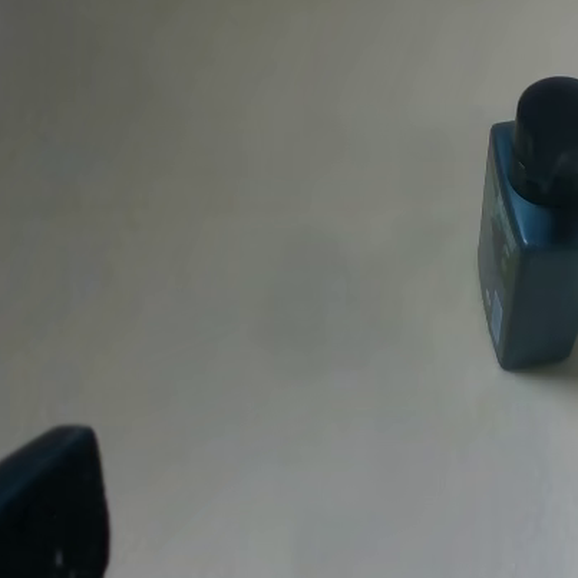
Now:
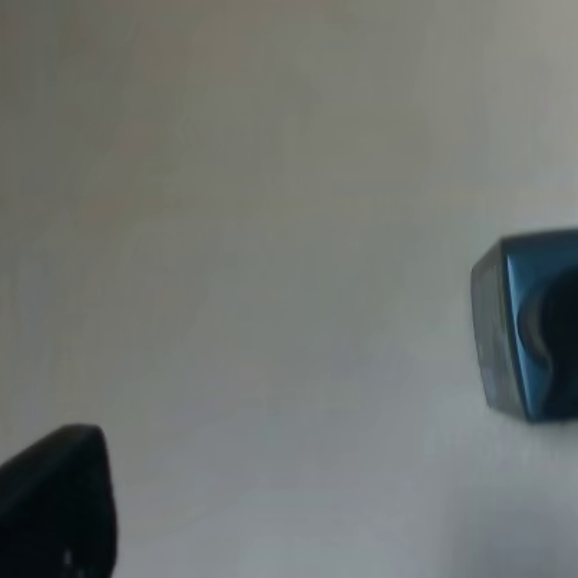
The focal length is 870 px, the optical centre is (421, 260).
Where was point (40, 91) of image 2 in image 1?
[109, 131]
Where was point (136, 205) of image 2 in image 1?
[179, 210]
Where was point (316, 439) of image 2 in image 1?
[332, 399]
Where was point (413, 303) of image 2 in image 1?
[426, 281]
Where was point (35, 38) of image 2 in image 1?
[110, 96]
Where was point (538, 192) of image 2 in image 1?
hidden
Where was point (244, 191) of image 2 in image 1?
[274, 197]
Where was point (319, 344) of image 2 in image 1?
[337, 317]
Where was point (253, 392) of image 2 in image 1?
[272, 358]
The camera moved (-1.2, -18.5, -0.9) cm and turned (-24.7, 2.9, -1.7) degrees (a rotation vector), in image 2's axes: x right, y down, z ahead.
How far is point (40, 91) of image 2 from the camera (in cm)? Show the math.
In image 1: (109, 131)
Lens distortion: small
Without the rotation = (109, 131) rotated by (24.7, -2.9, 1.7) degrees = (5, -330)
Parallax in y = -330 − 91 = -421 px
Pixels from centre = -330 − 260 = -590 px
Depth = (focal length × move down − pixels from centre × move ahead) ÷ parallax = (870 × (-18.5) − (-590) × (-0.9)) ÷ (-421) = (-16095 − 531) ÷ (-421) = -16626 ÷ (-421) = 39.5 cm
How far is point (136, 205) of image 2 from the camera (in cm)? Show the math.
In image 1: (179, 210)
Lens distortion: small
Without the rotation = (179, 210) rotated by (24.7, -2.9, 1.7) degrees = (102, -217)
Parallax in y = -217 − 205 = -422 px
Pixels from centre = -217 − 260 = -477 px
Depth = (focal length × move down − pixels from centre × move ahead) ÷ parallax = (870 × (-18.5) − (-477) × (-0.9)) ÷ (-422) = (-16095 − 429.3) ÷ (-422) = -16524.3 ÷ (-422) = 39.2 cm
